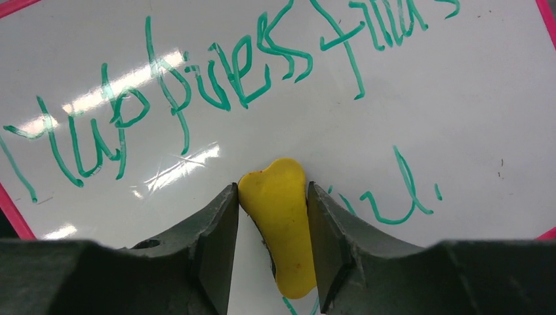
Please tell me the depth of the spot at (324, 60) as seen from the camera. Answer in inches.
Close to 6.7 inches.
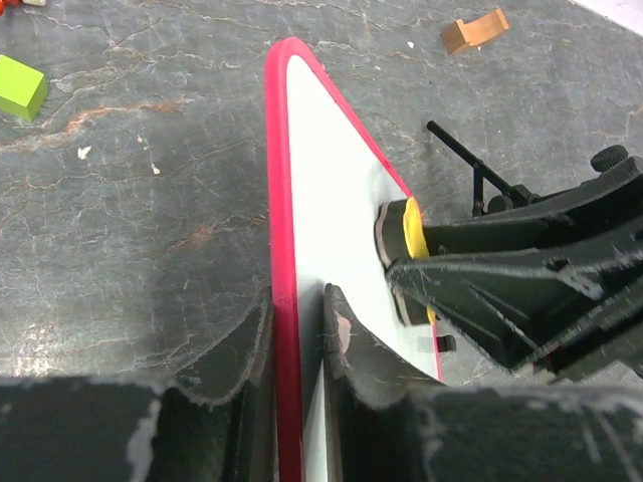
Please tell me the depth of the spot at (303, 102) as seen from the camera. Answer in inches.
Close to 5.8 inches.
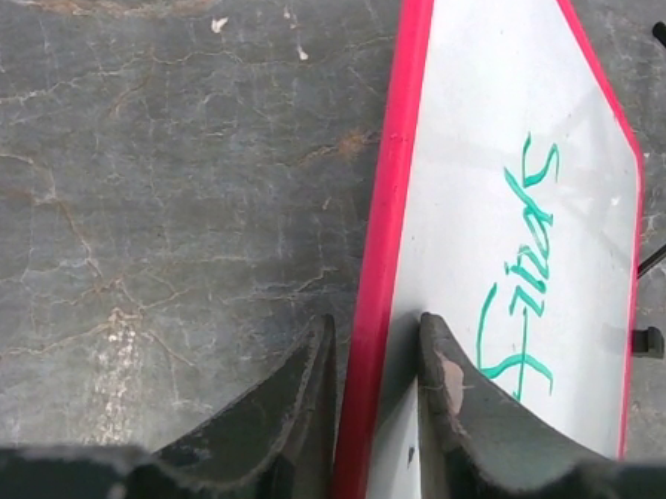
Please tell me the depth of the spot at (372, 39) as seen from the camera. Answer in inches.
Close to 14.5 inches.
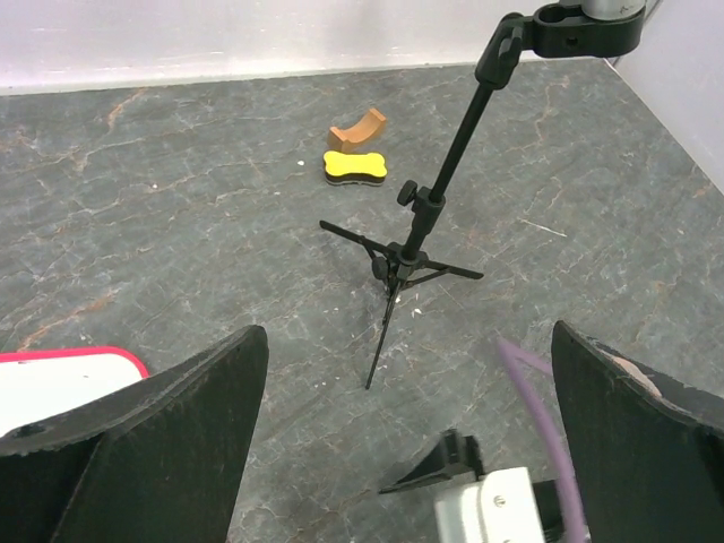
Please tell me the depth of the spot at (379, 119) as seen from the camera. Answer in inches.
Close to 24.2 inches.
